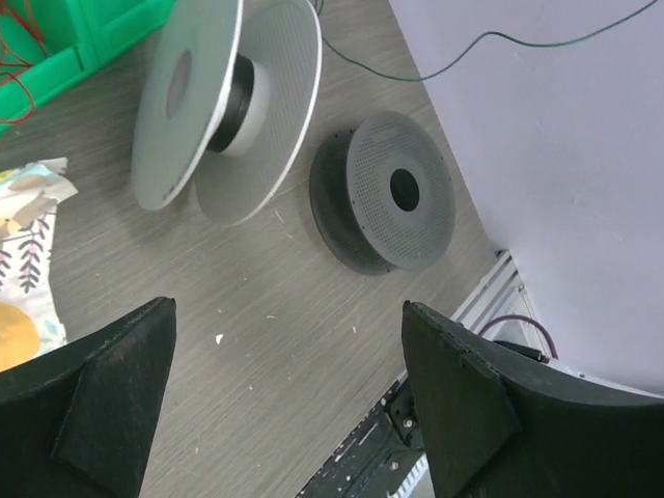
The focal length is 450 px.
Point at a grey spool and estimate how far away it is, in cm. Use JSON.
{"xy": [381, 189], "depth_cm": 52.5}
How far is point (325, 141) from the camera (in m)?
0.57
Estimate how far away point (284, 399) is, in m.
0.49
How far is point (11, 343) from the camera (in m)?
0.30
